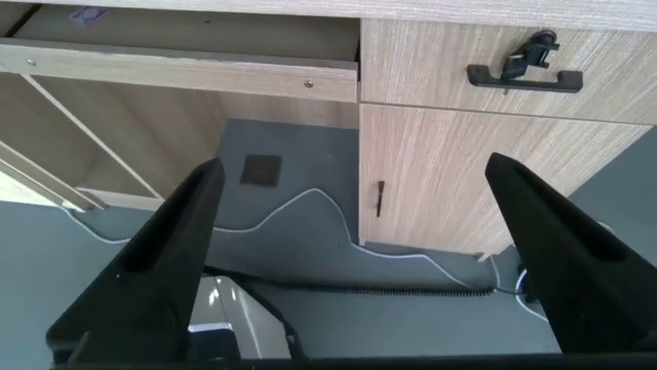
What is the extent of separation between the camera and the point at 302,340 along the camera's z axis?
2.477ft

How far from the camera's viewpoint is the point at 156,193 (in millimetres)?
811

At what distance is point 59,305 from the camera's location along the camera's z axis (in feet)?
2.48
